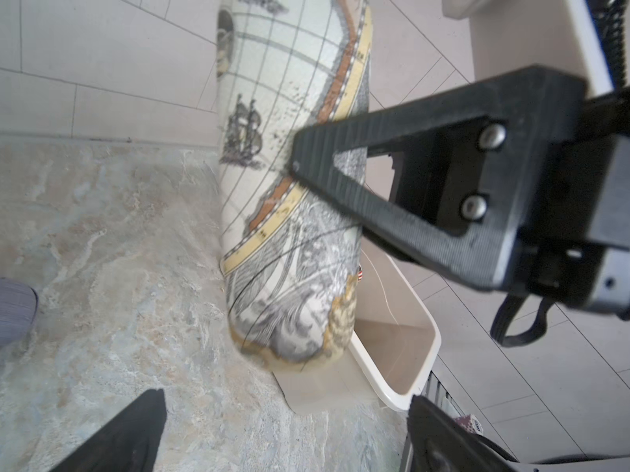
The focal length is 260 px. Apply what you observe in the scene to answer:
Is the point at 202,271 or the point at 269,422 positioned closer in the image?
the point at 269,422

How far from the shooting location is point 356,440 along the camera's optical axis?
0.409 meters

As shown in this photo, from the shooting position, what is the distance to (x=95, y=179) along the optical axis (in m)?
0.360

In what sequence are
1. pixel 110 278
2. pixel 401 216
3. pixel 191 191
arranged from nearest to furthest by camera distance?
pixel 401 216, pixel 110 278, pixel 191 191

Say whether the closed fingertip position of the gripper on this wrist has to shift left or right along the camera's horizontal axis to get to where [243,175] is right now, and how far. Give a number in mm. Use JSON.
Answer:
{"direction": "left", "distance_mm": 19}

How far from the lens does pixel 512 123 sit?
9.7 centimetres

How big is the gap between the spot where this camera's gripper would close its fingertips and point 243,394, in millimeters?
290

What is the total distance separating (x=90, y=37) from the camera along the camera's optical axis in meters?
0.335

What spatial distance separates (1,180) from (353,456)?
1.894 ft

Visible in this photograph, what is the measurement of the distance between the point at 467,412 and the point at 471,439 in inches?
30.20

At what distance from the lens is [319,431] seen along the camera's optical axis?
0.375m

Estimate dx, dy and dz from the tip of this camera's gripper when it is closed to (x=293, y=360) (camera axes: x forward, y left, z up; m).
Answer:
(0.015, 0.000, 0.006)

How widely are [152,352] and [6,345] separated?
124mm

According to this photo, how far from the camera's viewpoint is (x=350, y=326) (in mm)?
116

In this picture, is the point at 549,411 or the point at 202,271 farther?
the point at 549,411

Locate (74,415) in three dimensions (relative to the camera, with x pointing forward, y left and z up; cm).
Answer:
(21.5, 22.2, -15.5)

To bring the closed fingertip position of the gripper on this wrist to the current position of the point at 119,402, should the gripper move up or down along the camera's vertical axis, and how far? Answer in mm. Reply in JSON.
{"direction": "down", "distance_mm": 104}

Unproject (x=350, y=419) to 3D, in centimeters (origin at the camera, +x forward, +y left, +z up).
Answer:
(42.6, -5.6, -28.1)

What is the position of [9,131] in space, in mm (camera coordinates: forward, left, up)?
(317, 406, 132)

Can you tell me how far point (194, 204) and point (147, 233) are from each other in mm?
111

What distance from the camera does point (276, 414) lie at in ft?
1.136

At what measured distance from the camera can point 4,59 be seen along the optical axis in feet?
0.953

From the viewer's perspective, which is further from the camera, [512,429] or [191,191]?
[512,429]

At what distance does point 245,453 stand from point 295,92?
0.358 meters

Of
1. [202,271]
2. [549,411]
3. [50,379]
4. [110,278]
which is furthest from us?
[549,411]

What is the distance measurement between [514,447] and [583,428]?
0.142m

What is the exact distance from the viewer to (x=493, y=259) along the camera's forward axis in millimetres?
97
